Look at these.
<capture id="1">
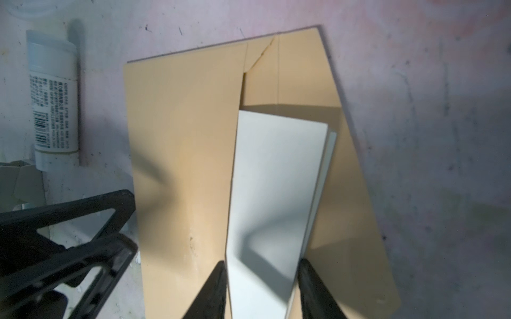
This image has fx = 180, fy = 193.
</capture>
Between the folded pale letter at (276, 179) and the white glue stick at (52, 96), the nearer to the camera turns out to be the folded pale letter.
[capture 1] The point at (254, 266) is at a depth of 10.1 centimetres.
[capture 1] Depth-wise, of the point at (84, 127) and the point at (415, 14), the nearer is the point at (415, 14).
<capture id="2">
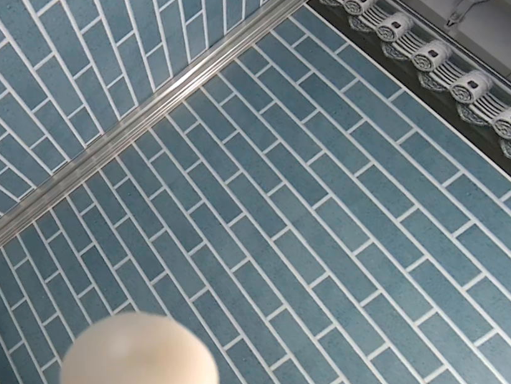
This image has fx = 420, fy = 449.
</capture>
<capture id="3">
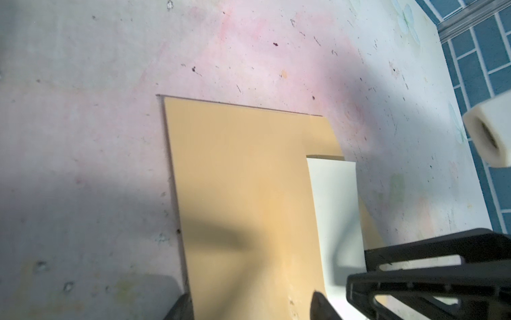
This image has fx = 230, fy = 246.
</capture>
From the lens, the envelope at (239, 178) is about 12.5 centimetres away.
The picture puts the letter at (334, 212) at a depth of 16.0 centimetres.
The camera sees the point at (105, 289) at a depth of 8.1 centimetres.
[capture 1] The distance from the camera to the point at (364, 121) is 7.7 centimetres.
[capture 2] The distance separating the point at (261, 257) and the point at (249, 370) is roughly 17.1 centimetres.
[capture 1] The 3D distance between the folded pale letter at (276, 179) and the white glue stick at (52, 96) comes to 18.0 centimetres.
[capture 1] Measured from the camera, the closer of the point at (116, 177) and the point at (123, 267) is the point at (123, 267).
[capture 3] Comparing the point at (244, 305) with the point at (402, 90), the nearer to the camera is the point at (244, 305).
